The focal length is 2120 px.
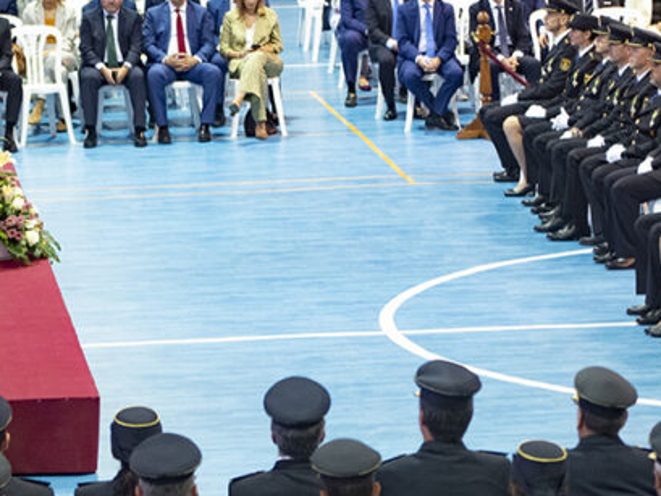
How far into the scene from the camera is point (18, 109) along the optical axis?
1885 cm

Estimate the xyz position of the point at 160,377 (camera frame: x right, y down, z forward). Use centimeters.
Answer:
(-94, 71, 1164)

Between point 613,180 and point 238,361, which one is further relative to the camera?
point 613,180

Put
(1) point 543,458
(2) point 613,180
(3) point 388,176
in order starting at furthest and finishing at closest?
1. (3) point 388,176
2. (2) point 613,180
3. (1) point 543,458

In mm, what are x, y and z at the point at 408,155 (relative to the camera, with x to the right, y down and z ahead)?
(672, -798, 18558)

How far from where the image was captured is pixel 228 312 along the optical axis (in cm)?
1313

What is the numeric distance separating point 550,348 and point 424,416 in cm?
504

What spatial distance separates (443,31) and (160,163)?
3.00 meters

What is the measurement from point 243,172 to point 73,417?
8039 millimetres

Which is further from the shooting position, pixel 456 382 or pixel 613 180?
pixel 613 180

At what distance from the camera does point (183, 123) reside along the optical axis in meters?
20.6

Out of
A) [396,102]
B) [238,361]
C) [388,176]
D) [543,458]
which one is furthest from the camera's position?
[396,102]

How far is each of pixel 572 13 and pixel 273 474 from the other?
11.0 meters

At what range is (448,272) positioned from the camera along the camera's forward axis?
14174mm

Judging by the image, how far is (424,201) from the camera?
16580 millimetres

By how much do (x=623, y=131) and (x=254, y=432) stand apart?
520 cm

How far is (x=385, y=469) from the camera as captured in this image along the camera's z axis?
707 centimetres

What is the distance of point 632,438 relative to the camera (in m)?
10.5

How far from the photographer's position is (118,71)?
62.3 feet

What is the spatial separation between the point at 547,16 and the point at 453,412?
34.1 feet

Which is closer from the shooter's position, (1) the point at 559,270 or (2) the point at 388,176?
(1) the point at 559,270

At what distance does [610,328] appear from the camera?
12664 mm

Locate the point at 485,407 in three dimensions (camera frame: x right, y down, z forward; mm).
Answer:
(801, 828, 10976)
